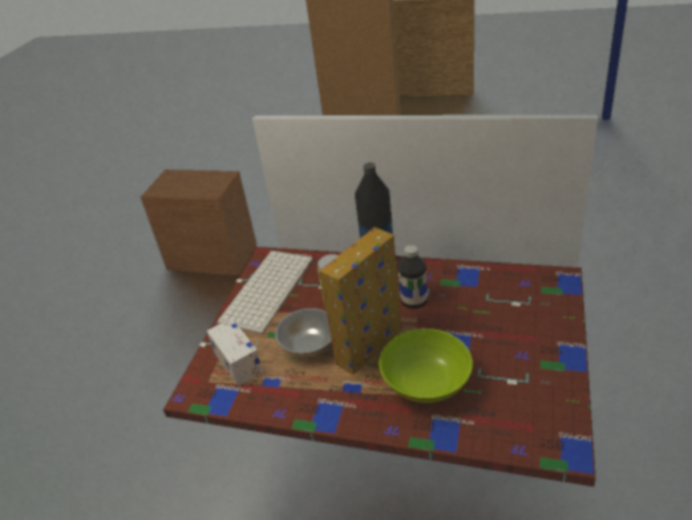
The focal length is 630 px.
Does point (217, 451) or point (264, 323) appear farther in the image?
point (217, 451)

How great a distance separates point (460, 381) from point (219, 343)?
53.6cm

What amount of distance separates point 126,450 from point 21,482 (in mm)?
355

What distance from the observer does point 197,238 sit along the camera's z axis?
9.030 ft

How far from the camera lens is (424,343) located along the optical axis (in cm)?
141.5

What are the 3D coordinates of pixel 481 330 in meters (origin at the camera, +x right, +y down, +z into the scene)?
(0.312, 0.163, 1.471)

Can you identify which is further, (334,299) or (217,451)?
(217,451)

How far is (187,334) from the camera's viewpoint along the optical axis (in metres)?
2.570

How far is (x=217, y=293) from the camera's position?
9.053 ft

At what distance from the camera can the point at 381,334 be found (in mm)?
1436

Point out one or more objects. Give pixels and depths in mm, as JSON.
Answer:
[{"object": "keyboard", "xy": [266, 291], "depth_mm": 1636}, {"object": "bowl", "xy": [425, 365], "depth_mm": 1400}, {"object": "bottle", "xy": [412, 279], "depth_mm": 1493}]

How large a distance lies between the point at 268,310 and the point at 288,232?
0.470 metres

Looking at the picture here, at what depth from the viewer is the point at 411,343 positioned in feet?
4.640

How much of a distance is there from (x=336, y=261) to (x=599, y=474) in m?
1.173

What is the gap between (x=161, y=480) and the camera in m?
2.039

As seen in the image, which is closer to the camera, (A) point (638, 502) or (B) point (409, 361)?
(B) point (409, 361)

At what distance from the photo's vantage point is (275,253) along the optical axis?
69.48 inches

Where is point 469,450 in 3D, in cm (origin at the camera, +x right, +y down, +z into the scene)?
(23.6, 36.4, 122.8)
